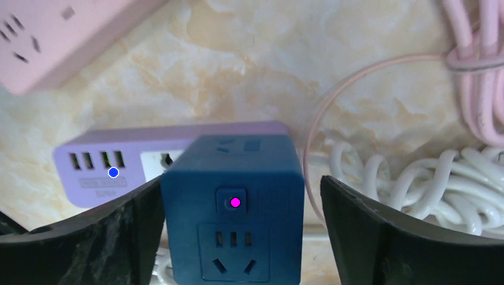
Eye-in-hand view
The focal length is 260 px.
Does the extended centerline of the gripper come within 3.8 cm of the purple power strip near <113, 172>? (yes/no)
no
